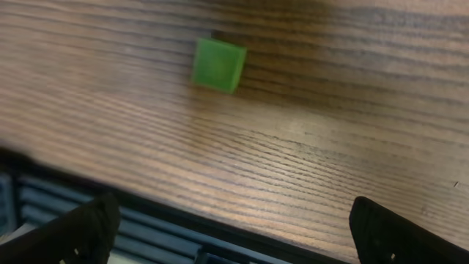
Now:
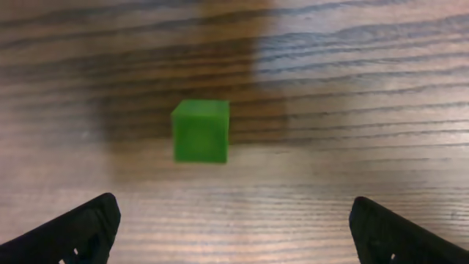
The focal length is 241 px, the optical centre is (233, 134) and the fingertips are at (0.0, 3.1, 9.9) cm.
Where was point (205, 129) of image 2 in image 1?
[221, 58]
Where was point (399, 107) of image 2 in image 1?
[393, 91]
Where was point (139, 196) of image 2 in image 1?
[156, 114]
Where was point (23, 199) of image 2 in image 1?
[69, 94]
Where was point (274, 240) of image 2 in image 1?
[256, 187]
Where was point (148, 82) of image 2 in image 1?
[187, 18]
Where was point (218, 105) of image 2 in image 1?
[238, 46]
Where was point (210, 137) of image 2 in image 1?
[224, 63]
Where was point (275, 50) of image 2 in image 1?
[295, 13]
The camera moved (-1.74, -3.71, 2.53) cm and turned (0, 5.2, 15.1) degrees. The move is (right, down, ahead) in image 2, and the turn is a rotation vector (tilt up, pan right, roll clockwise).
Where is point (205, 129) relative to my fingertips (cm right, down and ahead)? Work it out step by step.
In image 1: (221, 58)
Lens distortion: small
Without the rotation = (221, 58) rotated by (0, -5.2, -15.1) degrees = (179, 66)
Parallax in y = 66 - 129 = -63 px
Pixels from centre = 66 - 134 = -68 px
Depth = (focal length * move down - pixels from centre * move ahead) / parallax = (241 * (-3.71) - (-68) * 2.53) / (-63) = (-894.11 - (-172.04)) / (-63) = -722.07 / (-63) = 11.5 cm
Right of the camera = (x - centre x) * depth / focal length = (205 - 233) * 11.5 / 241 = -1.3 cm
Down from the camera = (y - centre y) * depth / focal length = (129 - 134) * 11.5 / 241 = -0.2 cm
Offset = (right, down, depth) - fingertips = (-1.3, -0.2, 11.5) - (0.0, 3.1, 9.9) = (-1.3, -3.3, 1.6) cm
If I closed now, would that point be between the fingertips? no
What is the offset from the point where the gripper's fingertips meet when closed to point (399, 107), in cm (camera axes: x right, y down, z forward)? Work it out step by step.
In image 1: (393, 91)
Lens distortion: small
Without the rotation = (393, 91) rotated by (0, -5.2, -15.1) degrees = (348, 58)
Parallax in x = 348 - 399 = -51 px
Pixels from centre = 348 - 233 = 115 px
Depth = (focal length * move right - pixels from centre * move ahead) / parallax = (241 * (-1.74) - 115 * 2.53) / (-51) = (-419.34 - 290.95) / (-51) = -710.29 / (-51) = 13.9 cm
Right of the camera = (x - centre x) * depth / focal length = (399 - 233) * 13.9 / 241 = 9.6 cm
Down from the camera = (y - centre y) * depth / focal length = (107 - 134) * 13.9 / 241 = -1.6 cm
Offset = (right, down, depth) - fingertips = (9.6, -1.6, 13.9) - (0.0, 3.1, 9.9) = (9.6, -4.7, 4.0) cm
If I closed now, would that point be between the fingertips? no
